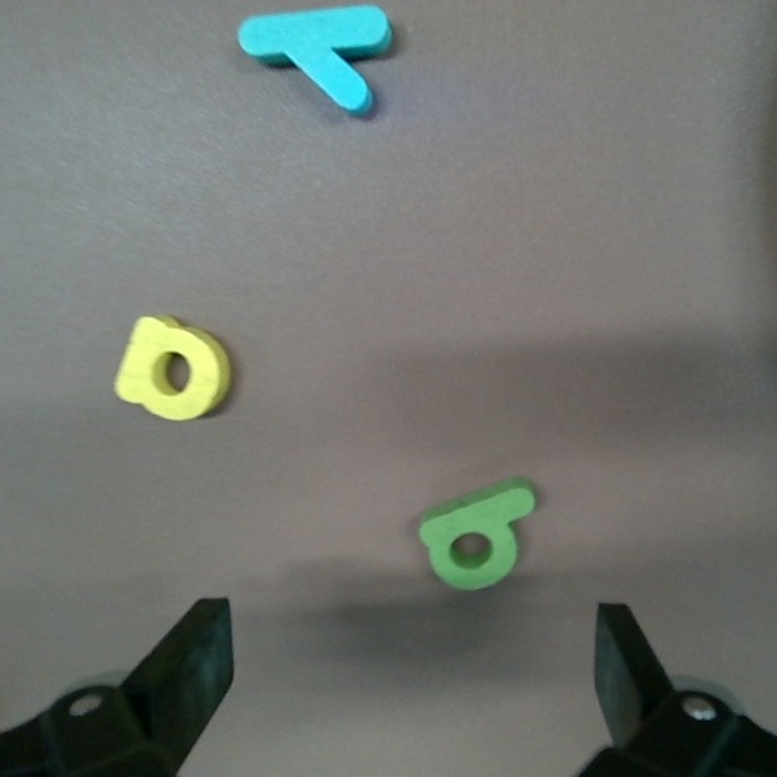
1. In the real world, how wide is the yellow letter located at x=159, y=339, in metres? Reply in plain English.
The breadth of the yellow letter located at x=159, y=339 is about 0.027 metres.
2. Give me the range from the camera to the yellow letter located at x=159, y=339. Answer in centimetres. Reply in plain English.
From the viewpoint of this photo, the yellow letter located at x=159, y=339 is 16.0 centimetres away.
